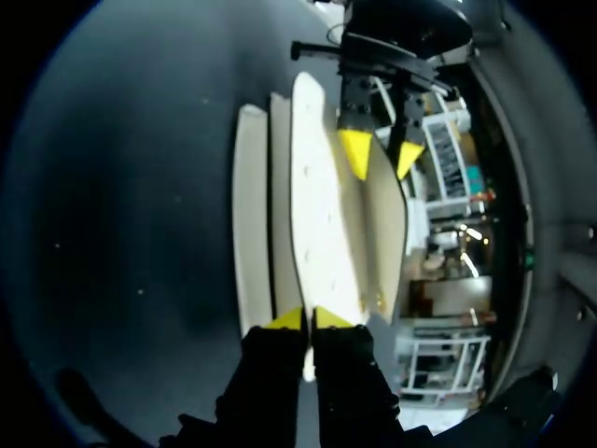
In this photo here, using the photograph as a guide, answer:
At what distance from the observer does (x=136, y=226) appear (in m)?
0.074

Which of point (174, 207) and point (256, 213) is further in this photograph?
point (256, 213)

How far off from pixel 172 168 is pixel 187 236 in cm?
4.2

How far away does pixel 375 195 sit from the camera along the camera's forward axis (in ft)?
0.474

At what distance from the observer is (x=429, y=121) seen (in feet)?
6.777

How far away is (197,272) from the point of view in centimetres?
10.1

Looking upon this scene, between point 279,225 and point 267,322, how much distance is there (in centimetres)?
7.6

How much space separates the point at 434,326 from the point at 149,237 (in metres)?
3.611

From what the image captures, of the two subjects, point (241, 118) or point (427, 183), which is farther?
point (427, 183)

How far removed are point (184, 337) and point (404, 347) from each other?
399.9cm

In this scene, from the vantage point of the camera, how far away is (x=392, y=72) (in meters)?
0.109

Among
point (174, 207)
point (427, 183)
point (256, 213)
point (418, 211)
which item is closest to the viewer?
point (174, 207)

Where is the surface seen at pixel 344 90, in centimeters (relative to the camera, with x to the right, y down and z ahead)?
(2.7, -10.4, 11.6)

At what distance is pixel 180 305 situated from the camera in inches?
3.49

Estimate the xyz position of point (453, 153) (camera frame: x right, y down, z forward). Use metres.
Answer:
(1.937, -1.039, 1.949)

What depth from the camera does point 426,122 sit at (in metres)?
2.096

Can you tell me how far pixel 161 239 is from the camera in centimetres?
8.6

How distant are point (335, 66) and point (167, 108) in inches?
18.05

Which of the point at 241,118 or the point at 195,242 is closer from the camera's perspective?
the point at 195,242

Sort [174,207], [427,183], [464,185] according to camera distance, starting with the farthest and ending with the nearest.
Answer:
[427,183]
[464,185]
[174,207]

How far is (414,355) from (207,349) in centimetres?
373.5

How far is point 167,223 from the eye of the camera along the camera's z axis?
0.294 ft

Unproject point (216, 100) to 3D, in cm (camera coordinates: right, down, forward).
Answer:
(-7.1, -10.3, 11.8)
